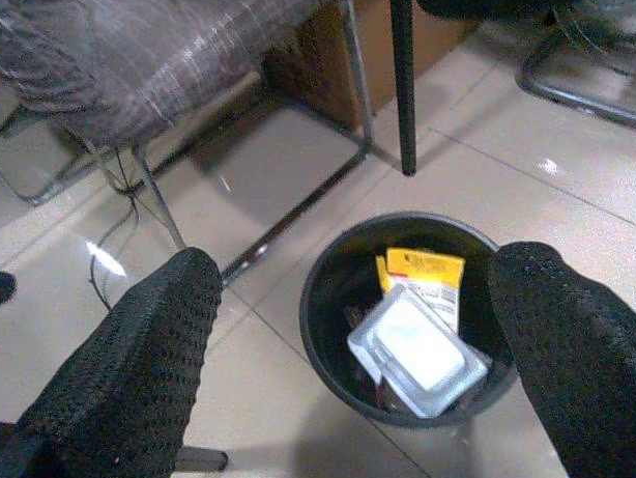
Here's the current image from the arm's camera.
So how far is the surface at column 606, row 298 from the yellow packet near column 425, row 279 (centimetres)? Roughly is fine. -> Approx. 54 centimetres.
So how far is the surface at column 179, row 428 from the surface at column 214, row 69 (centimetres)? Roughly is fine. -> Approx. 56 centimetres.
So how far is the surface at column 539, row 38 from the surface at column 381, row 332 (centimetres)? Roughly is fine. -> Approx. 92 centimetres.
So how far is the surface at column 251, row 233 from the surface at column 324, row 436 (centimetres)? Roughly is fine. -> Approx. 43 centimetres.
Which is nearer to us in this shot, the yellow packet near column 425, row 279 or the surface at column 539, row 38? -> The yellow packet near column 425, row 279.
